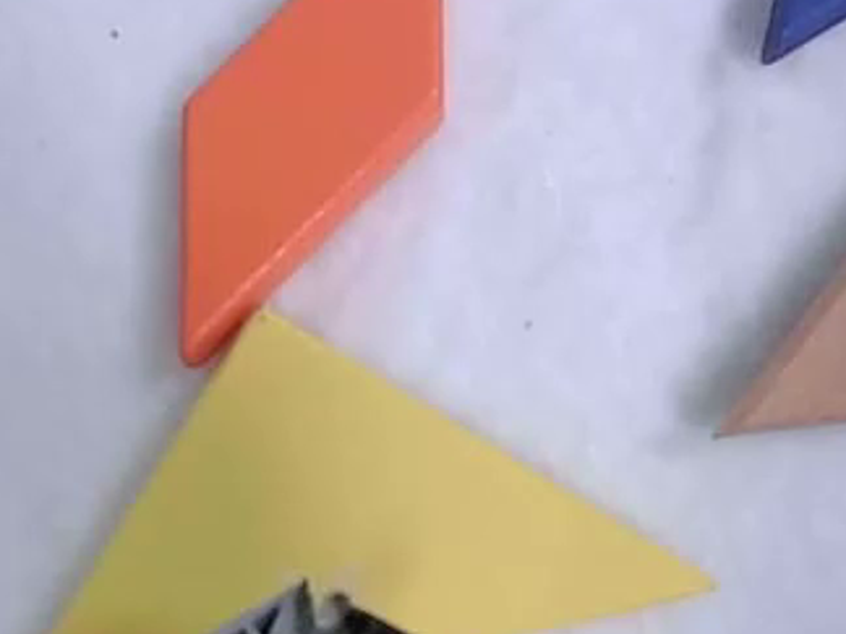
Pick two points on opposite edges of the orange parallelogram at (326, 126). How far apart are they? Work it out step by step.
True size ≈ 2.6 cm
Opposite edges: (243, 44), (382, 181)
Size in the image = √((382 − 243)² + (181 − 44)²) = 195 px
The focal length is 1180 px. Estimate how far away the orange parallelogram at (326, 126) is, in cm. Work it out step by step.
Distance from the camera = focal length × true size ÷ size in the image = 1180 × 2.6 ÷ 195 = 15.7 cm
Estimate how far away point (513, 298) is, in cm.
15.6
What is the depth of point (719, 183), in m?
0.155
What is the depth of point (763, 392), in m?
0.148
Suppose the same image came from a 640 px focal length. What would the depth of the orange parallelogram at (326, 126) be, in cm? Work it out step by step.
Distance from the camera = focal length × true size ÷ size in the image = 640 × 2.6 ÷ 195 = 8.5 cm
